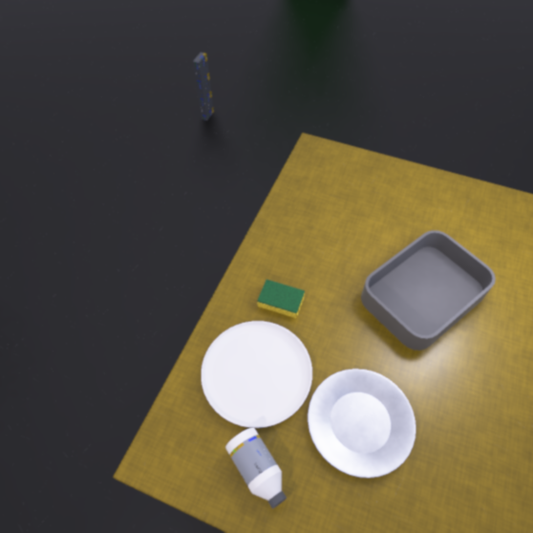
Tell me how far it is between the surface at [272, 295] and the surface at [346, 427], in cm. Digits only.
31.4
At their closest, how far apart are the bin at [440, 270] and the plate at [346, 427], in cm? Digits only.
9.5
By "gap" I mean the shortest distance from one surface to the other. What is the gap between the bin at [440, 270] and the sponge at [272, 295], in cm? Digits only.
12.9
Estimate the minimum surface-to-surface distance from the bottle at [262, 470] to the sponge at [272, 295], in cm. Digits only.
26.1
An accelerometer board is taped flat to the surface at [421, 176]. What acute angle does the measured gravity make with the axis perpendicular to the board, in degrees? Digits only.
0
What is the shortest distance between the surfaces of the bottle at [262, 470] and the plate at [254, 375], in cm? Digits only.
0.8
